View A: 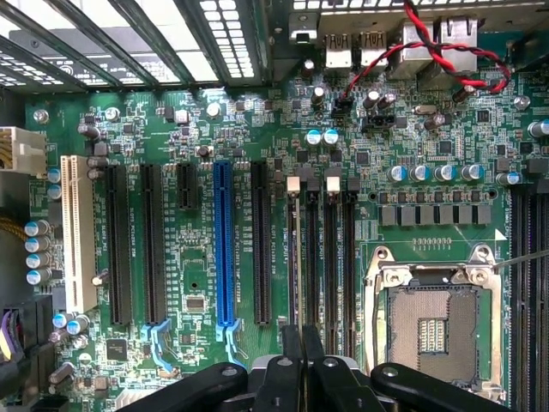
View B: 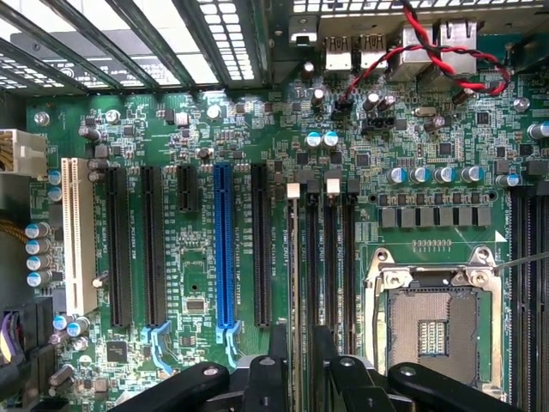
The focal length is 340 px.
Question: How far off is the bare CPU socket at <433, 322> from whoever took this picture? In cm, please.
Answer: 19.0 centimeters or so.

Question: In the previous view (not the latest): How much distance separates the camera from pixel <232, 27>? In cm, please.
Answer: 12.5 centimeters, roughly.

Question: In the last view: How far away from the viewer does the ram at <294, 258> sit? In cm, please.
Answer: The camera is 19.1 centimeters from the ram at <294, 258>.

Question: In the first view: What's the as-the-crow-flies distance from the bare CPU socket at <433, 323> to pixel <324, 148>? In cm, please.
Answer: Around 11.6 centimeters.

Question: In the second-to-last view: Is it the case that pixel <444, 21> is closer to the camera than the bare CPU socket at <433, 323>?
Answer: Yes

